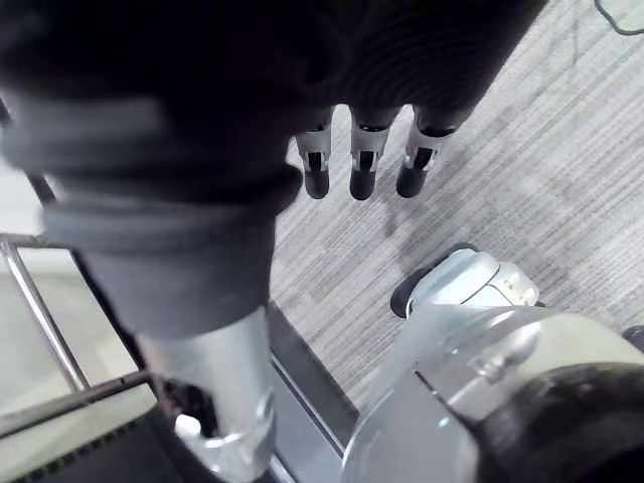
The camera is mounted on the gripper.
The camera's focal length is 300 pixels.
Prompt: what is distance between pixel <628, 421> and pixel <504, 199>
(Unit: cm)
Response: I'd say 50.7 cm.

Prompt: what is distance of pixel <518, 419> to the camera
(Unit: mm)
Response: Pixel <518, 419> sits about 118 mm away.

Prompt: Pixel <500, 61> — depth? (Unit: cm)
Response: Looks like 7.6 cm.

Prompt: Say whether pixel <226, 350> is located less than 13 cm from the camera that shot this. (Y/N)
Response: Y

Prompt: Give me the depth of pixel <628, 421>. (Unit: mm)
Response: It's roughly 102 mm from the lens.

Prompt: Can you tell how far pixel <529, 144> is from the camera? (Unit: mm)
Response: About 524 mm from the camera.

